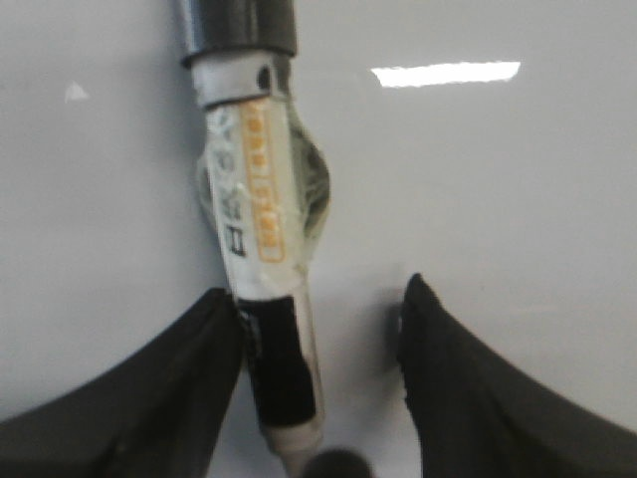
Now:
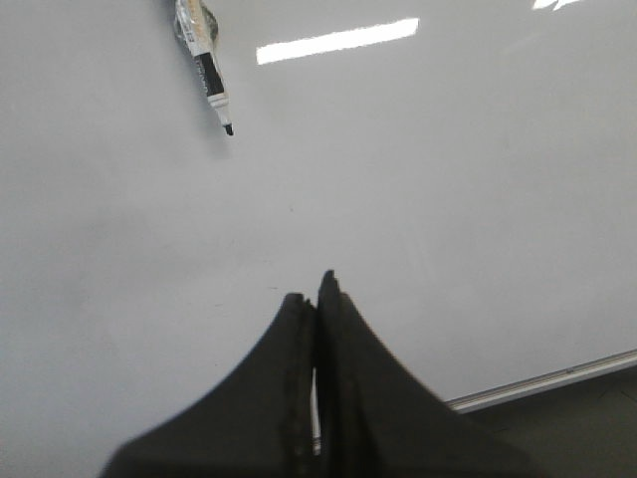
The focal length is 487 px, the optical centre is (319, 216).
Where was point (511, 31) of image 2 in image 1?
out of view
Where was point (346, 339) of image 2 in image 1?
on the gripper
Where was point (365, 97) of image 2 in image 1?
out of view
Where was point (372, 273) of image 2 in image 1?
out of view
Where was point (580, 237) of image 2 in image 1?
out of view
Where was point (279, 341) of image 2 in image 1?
on the gripper
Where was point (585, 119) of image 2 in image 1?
out of view
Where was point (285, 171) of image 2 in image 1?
out of view
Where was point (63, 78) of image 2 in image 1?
out of view
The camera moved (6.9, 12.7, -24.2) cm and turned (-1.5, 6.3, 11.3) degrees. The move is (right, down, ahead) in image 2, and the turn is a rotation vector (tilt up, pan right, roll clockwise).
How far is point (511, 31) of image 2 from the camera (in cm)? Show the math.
In image 1: out of view, so can't triangulate
Depth by eye ≈ 39.6 cm
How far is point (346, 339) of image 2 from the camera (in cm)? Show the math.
In image 1: it moves with the camera, so can't triangulate
Depth by eye ≈ 9.5 cm
